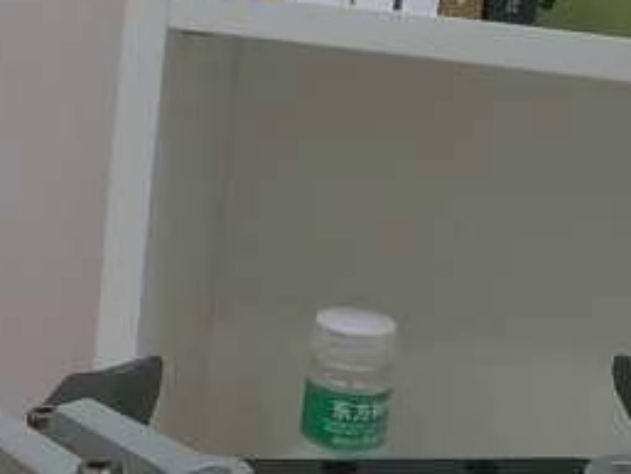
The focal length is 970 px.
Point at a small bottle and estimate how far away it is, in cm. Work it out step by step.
Location: (344, 386)
Opposite edges: (307, 378), (390, 386)
Apparent span = sqrt((390 - 307)^2 + (386 - 378)^2) = 83 px
Actual span: about 3.9 cm
Distance = focal length * actual span / apparent span = 970 * 3.9 / 83 = 45.6 cm
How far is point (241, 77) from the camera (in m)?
0.65
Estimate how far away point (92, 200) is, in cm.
66.2
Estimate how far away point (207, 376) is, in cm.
66.0
